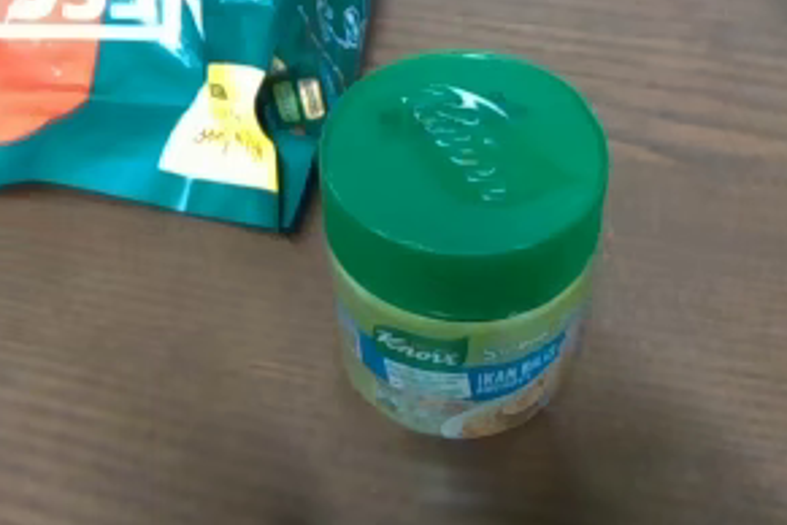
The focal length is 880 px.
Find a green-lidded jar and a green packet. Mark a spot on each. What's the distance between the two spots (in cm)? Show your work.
Green-lidded jar: pixel (463, 139), depth ≈ 20.0 cm
Green packet: pixel (66, 17), depth ≈ 29.1 cm
Offset across the image ≈ 13.0 cm
Depth offset = 29.1 - 20.0 = 9.1 cm
Straight-line distance = √(offset across the image² + depth offset²) = √(13.0² + 9.1²) = 15.9 cm
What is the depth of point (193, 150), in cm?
28.6
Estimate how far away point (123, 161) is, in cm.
28.8
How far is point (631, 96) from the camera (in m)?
0.332
